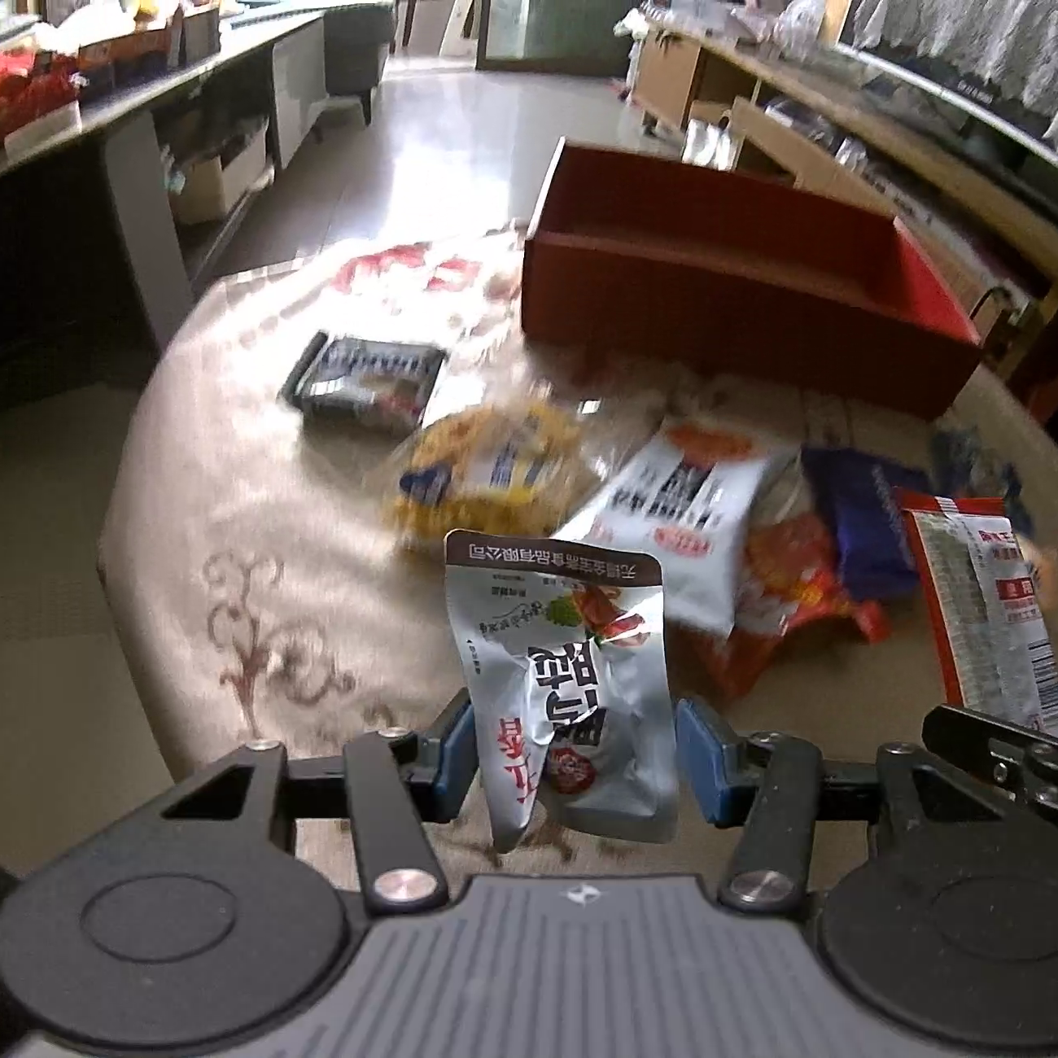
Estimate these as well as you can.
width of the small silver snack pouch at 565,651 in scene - 1.8 inches
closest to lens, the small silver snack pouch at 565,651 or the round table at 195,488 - The small silver snack pouch
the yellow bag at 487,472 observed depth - 9.0 inches
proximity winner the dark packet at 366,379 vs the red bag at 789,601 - The red bag
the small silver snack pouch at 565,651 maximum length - 2.7 inches
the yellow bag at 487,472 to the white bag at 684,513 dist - 3.0 inches
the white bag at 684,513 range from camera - 8.6 inches
